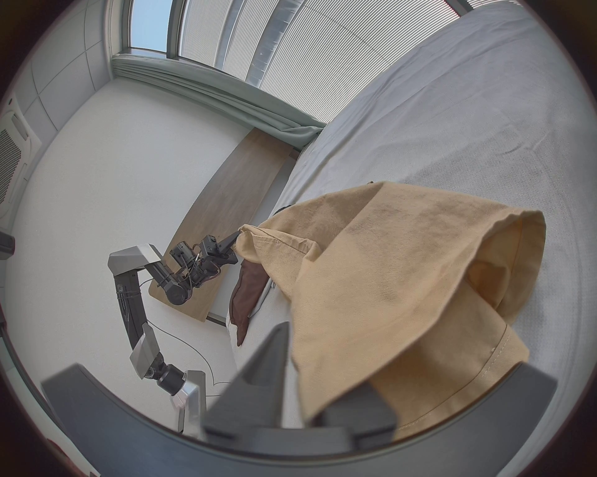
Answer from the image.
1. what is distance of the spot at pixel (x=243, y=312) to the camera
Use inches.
Roughly 18.5 inches from the viewpoint.
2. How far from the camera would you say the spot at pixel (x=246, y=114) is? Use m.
I'd estimate 1.041 metres.
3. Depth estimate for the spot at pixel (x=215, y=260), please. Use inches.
14.8 inches.
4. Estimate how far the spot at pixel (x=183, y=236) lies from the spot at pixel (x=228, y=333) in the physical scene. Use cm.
~65.5 centimetres
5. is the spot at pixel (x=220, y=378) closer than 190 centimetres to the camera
Yes.
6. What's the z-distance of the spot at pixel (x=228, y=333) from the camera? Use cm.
Maybe 85.6 centimetres.
